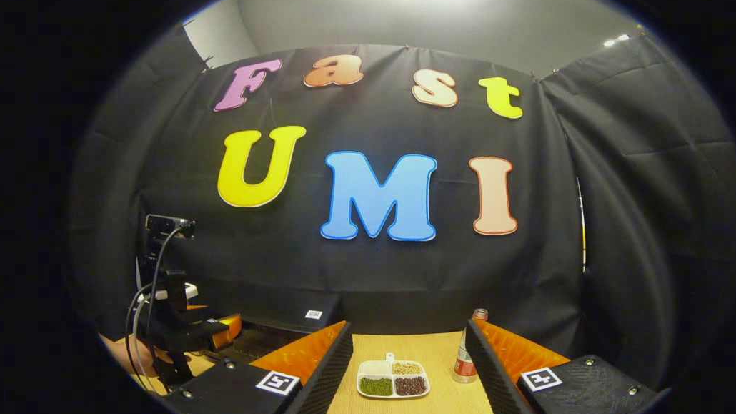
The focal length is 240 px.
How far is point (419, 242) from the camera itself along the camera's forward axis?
0.643m

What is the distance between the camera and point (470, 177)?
678mm

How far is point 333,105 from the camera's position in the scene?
2.437 ft

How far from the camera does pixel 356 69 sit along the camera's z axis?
0.793 meters

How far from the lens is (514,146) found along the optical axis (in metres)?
0.703

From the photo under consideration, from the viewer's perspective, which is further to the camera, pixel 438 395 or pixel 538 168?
pixel 538 168

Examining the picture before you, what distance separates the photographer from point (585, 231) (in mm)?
560

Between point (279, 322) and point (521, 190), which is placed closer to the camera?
point (279, 322)

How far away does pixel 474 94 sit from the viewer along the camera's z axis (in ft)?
2.504

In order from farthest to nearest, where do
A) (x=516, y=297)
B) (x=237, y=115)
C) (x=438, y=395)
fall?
1. (x=237, y=115)
2. (x=516, y=297)
3. (x=438, y=395)

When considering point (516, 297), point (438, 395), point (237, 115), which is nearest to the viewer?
point (438, 395)

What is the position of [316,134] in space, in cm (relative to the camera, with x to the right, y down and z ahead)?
(-17.8, -27.5, 71.6)

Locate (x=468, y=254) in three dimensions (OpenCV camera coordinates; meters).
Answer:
(0.303, 0.163, 0.632)

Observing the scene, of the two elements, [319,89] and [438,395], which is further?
[319,89]

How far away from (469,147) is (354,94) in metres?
0.471

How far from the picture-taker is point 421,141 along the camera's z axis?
705 mm

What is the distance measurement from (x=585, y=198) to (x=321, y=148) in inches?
38.54

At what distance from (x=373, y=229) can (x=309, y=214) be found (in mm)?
198

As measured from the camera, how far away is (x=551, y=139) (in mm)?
685

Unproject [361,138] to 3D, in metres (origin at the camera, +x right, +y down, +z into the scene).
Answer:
(-0.028, -0.250, 0.709)

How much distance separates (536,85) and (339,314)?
1.406 m

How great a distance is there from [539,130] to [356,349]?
113.1 cm

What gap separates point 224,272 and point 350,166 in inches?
23.29
